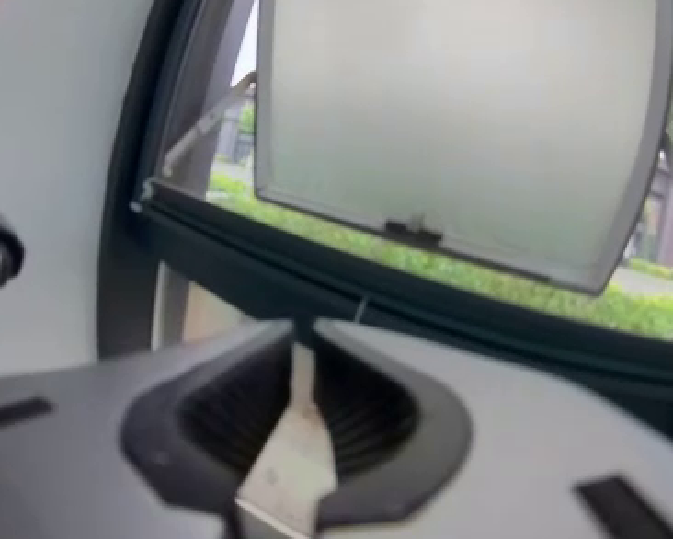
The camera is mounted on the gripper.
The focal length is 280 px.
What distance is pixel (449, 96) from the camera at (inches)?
16.6 inches

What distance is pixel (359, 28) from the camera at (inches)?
15.9 inches

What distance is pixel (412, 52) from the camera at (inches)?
15.7 inches

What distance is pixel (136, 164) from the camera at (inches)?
14.7 inches

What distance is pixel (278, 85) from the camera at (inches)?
21.0 inches

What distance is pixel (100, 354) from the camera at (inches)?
19.4 inches

